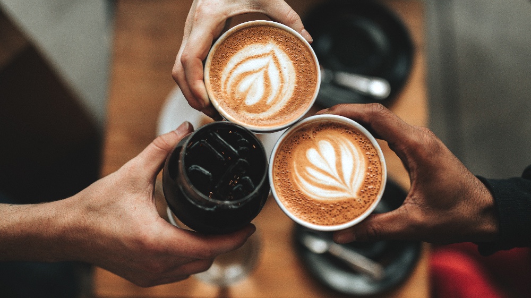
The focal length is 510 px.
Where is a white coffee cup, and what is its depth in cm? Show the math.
Location: (324, 173)
Edges: (271, 154), (382, 190)
Size in the image = √((382 − 271)² + (190 − 154)²) = 117 px
Physical size ≈ 9.1 cm
Depth = focal length × physical size ÷ size in the image = 510 × 9.1 ÷ 117 = 39.7 cm
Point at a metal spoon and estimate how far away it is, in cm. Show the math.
Location: (344, 255)
Edges: (302, 237), (384, 273)
Size in the image = √((384 − 302)² + (273 − 237)²) = 90 px
Physical size ≈ 8.9 cm
Depth = focal length × physical size ÷ size in the image = 510 × 8.9 ÷ 90 = 50.4 cm
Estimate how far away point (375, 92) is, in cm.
51.8
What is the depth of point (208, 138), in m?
0.357
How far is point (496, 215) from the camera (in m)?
0.405
